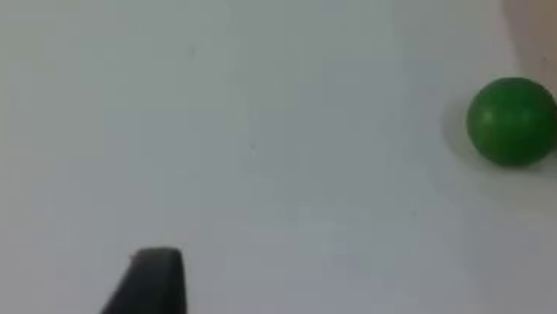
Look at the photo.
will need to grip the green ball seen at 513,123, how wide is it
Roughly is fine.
approx. 4 centimetres
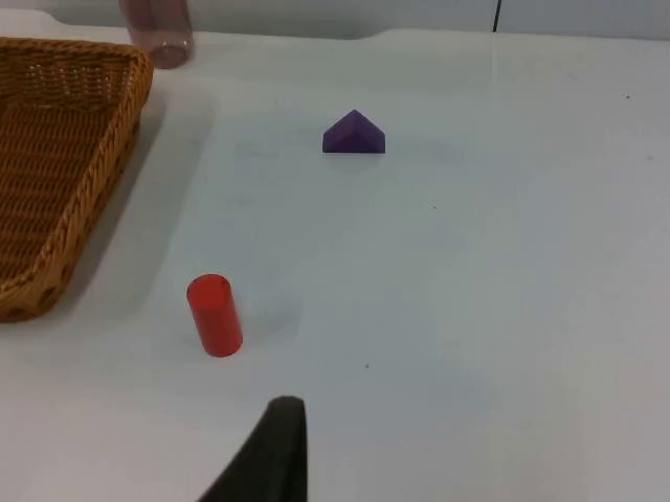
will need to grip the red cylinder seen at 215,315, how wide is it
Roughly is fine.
approx. 3 centimetres
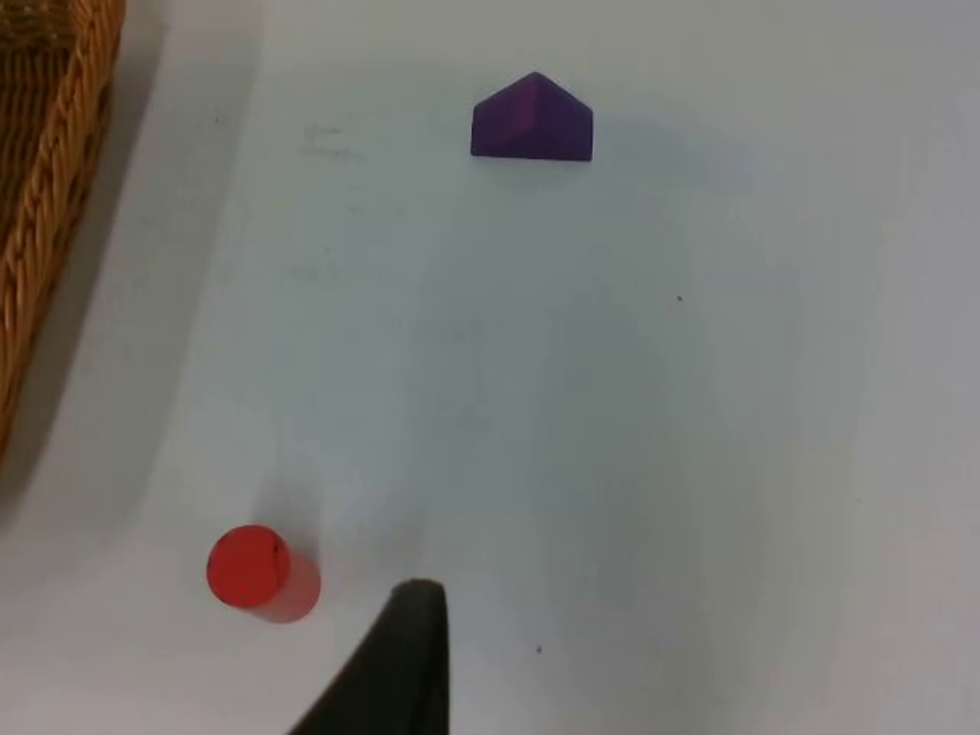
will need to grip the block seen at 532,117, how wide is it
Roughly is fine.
approx. 4 centimetres
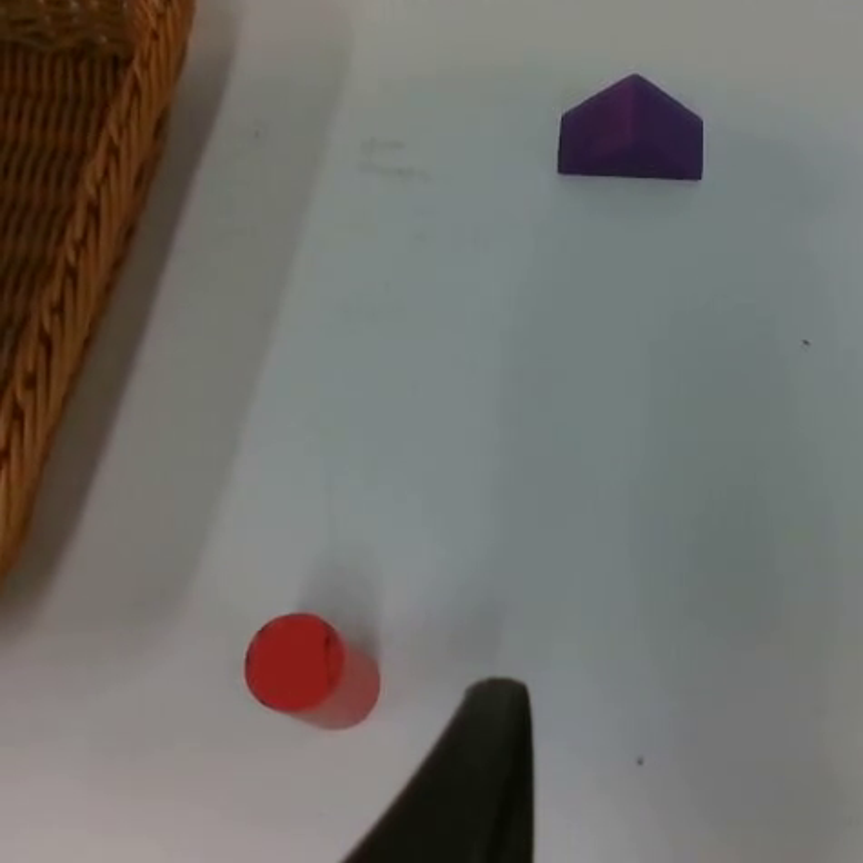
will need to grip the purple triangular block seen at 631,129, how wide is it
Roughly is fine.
approx. 4 centimetres
